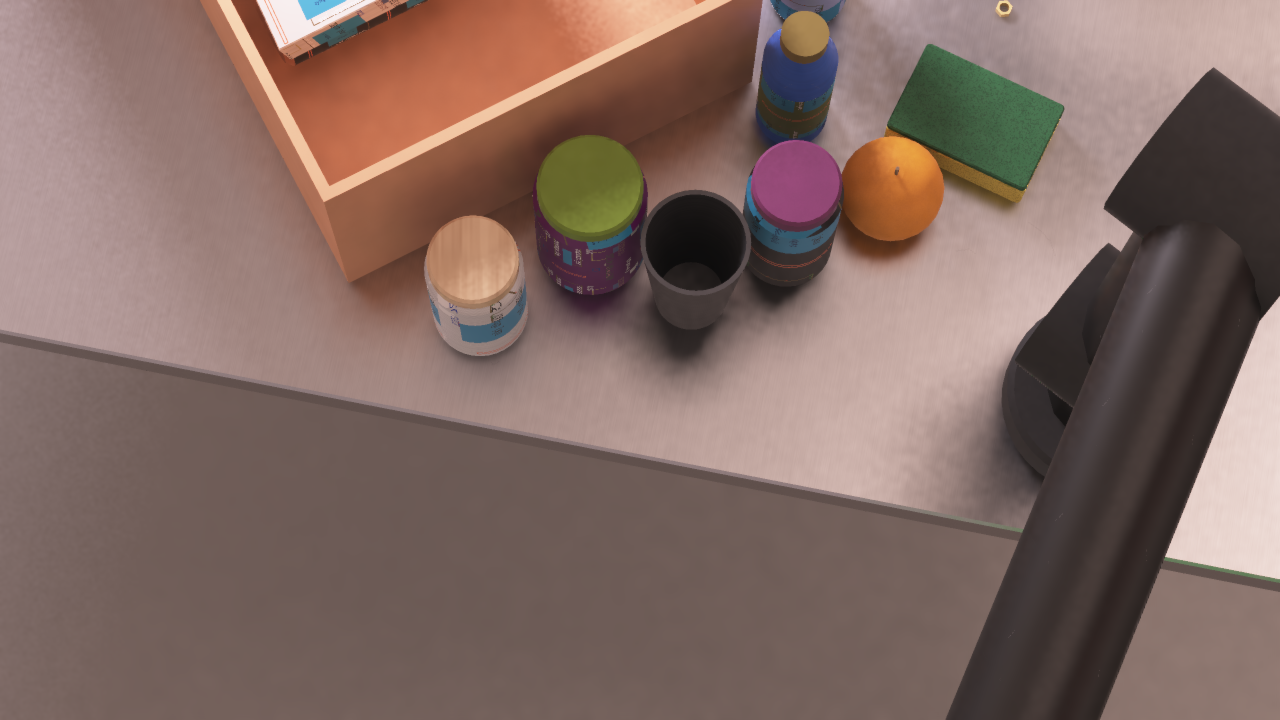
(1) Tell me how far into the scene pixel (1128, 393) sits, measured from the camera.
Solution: 1.47 m
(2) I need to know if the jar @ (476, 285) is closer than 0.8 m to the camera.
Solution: no
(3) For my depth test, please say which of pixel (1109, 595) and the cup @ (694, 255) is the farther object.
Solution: the cup @ (694, 255)
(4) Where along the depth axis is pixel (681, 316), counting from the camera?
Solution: 1.85 m
